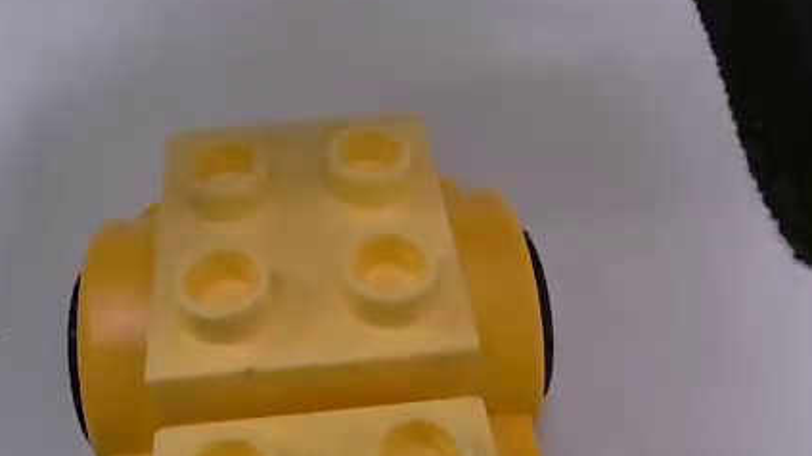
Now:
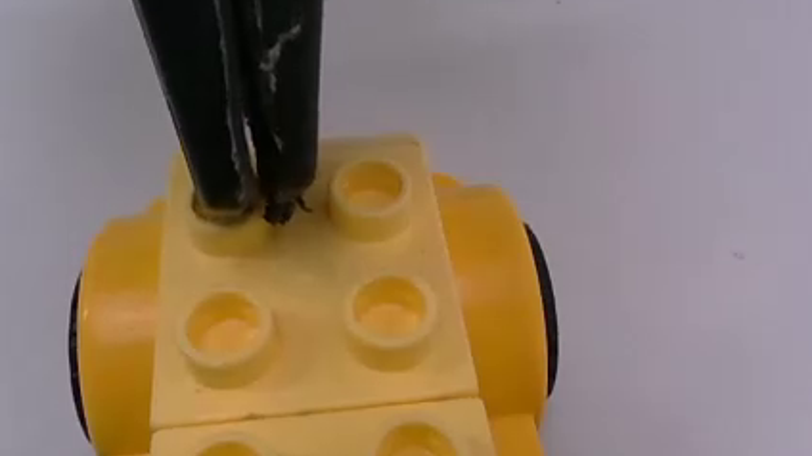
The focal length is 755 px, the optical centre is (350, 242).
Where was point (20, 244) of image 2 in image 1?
[52, 259]
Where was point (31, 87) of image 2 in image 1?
[63, 102]
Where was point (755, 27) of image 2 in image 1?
hidden
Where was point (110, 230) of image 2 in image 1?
moved
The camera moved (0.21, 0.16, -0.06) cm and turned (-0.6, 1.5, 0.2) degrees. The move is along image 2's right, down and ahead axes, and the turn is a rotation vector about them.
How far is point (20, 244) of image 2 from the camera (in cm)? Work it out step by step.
In image 1: (52, 259)
Lens distortion: small
With the camera's turn undone = (52, 259) rotated by (0.6, -1.5, -0.2) degrees = (29, 252)
Parallax in x = 29 - 20 = 9 px, too small to triangulate
Depth by eye: about 13.7 cm
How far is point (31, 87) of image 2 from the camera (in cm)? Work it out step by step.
In image 1: (63, 102)
Lens distortion: small
With the camera's turn undone = (63, 102) rotated by (0.6, -1.5, -0.2) degrees = (39, 93)
Parallax in x = 39 - 31 = 8 px, too small to triangulate
Depth by eye: about 16.4 cm
